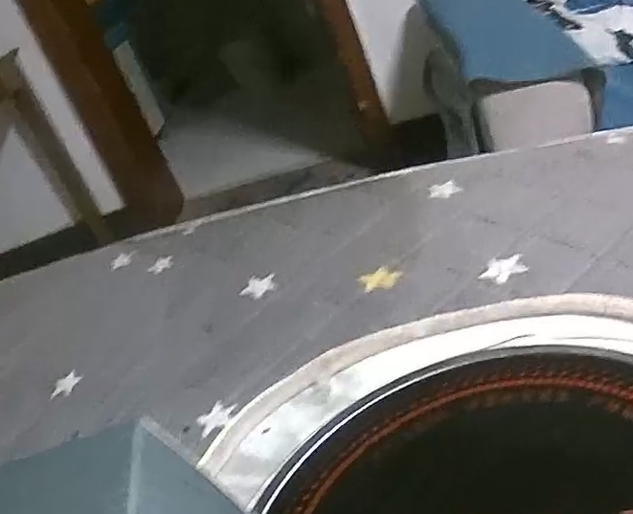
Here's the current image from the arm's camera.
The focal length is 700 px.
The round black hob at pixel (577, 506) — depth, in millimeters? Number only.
255
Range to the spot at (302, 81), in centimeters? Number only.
334.5
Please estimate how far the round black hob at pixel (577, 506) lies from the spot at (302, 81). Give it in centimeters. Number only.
323.1
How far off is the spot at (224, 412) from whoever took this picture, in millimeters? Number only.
367
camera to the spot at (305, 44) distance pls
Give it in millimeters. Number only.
3401
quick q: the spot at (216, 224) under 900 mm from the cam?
yes
